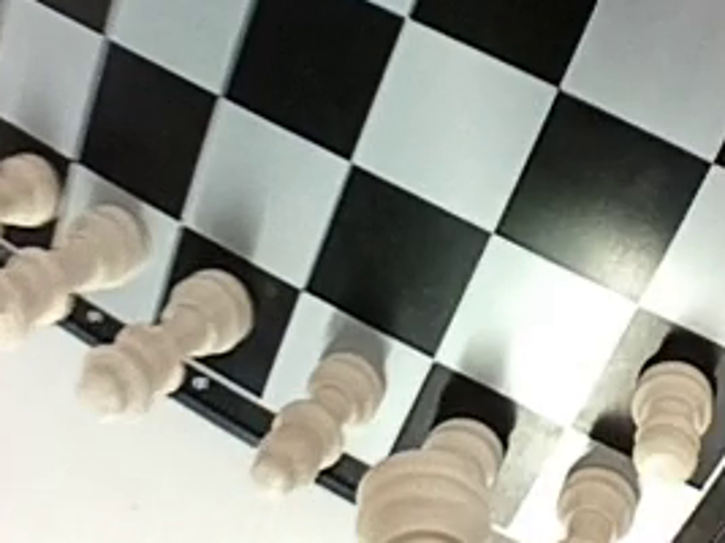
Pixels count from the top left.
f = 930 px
[INFO] nearer item, the spot at <150, 286> vs the spot at <707, 180>: the spot at <707, 180>
[INFO] camera depth of the spot at <691, 107>: 0.158 meters
[INFO] the spot at <289, 55> distance from lens: 0.183 meters
